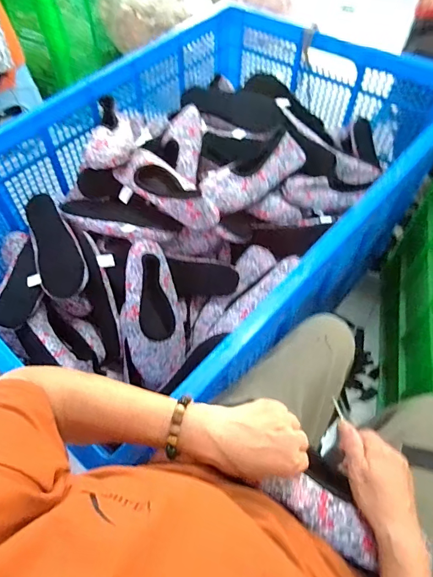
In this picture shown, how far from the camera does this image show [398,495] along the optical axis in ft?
1.36

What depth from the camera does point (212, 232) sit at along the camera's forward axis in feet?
2.69

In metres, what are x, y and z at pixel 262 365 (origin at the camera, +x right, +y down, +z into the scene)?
(0.065, 0.118, 0.603)

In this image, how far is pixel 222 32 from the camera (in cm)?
112.2

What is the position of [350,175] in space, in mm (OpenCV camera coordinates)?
(307, -265, 984)

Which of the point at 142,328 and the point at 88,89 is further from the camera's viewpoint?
the point at 88,89

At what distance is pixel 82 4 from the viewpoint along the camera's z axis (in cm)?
154.3

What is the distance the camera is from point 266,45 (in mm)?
1147

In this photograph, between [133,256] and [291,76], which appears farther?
[291,76]

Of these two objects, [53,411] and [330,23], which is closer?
[53,411]

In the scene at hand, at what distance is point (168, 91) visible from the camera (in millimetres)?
1070

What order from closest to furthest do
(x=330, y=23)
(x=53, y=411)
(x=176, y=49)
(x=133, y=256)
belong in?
(x=53, y=411)
(x=133, y=256)
(x=176, y=49)
(x=330, y=23)

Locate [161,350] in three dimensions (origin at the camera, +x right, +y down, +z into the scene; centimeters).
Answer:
(-10.8, 11.8, 73.9)

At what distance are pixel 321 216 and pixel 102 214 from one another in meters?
0.48

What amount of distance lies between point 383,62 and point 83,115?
27.82 inches

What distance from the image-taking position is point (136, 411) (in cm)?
36.3

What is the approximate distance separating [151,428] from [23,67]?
4.982ft

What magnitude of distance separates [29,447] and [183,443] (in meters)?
0.14

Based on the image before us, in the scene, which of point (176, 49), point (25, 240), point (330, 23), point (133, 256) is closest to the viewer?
point (133, 256)

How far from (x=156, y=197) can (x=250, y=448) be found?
51.9 centimetres

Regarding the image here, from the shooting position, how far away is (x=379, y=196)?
2.234 feet

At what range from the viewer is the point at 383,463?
1.423 feet

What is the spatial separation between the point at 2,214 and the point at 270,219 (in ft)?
1.94
